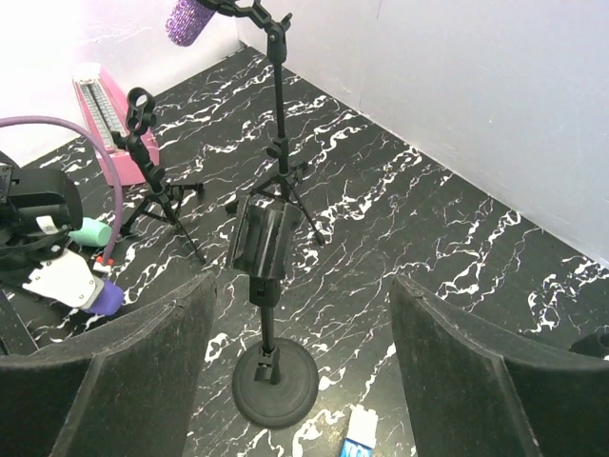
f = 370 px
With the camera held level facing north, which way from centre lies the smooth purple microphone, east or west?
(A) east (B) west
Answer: (B)
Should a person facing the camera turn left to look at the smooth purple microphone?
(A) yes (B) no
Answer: (B)
